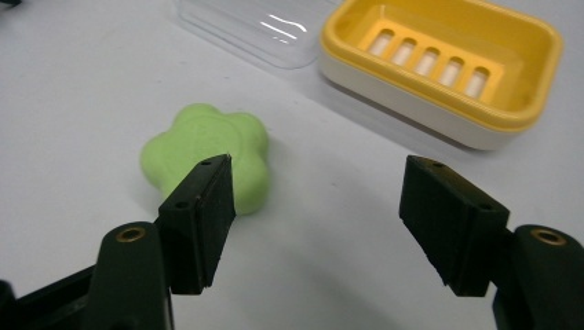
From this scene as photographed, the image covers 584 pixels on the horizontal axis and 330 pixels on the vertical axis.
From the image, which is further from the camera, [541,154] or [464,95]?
[541,154]

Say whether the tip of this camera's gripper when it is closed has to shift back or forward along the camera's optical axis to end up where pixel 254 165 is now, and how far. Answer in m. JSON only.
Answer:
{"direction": "forward", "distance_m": 0.030}

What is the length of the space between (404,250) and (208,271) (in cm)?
11.5

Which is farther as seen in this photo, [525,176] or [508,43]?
[508,43]

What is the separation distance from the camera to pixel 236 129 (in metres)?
0.148

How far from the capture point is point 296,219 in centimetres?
16.2

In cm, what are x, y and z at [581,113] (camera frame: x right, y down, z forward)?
(19.2, -3.4, 19.7)

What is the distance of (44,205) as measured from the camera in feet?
0.547

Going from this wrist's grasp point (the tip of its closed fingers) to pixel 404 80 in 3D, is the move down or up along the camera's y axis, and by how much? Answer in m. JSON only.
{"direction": "up", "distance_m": 0.053}

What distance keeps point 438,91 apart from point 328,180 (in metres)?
0.076

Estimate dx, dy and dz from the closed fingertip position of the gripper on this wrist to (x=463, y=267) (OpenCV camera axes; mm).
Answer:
(32, 18, -42)

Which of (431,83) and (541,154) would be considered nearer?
(431,83)

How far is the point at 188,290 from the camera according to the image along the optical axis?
0.071 m

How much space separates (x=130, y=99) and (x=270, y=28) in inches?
4.59

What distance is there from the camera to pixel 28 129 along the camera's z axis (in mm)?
190

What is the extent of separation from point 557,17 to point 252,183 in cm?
28.4

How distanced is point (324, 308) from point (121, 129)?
0.528ft

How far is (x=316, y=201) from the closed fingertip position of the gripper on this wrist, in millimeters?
57

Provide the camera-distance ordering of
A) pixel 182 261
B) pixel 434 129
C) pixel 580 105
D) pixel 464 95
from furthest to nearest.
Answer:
pixel 580 105, pixel 434 129, pixel 464 95, pixel 182 261

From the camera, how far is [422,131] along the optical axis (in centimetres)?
18.9

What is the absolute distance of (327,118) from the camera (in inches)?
7.61

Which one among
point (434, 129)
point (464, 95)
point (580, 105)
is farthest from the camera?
point (580, 105)

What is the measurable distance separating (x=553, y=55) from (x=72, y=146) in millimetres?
291

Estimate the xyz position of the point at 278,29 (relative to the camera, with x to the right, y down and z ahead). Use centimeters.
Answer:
(-1.0, -10.6, 23.3)

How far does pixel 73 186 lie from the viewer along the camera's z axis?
0.565 feet

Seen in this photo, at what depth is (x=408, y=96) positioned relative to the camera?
16.9 centimetres

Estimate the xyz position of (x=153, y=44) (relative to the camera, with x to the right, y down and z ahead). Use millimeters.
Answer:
(-104, -91, 226)
